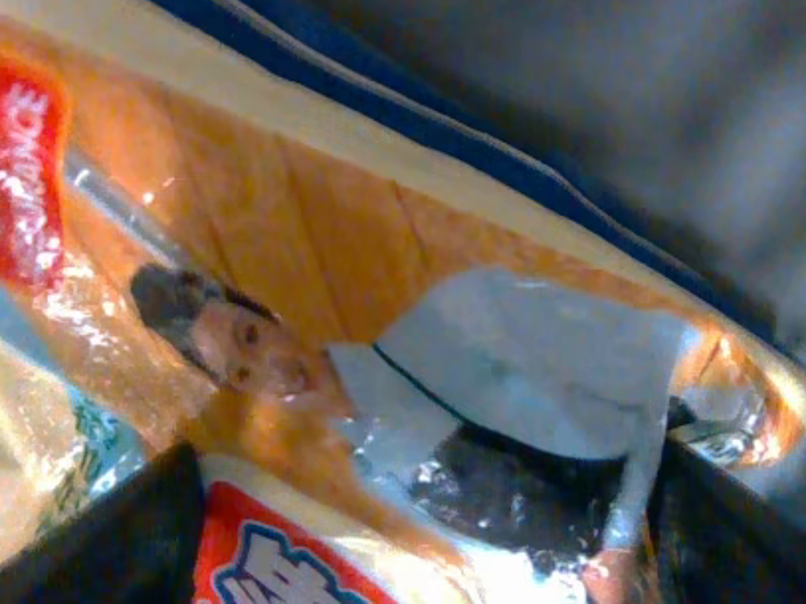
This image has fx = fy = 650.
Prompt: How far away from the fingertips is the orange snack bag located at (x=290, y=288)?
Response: About 3.8 centimetres.

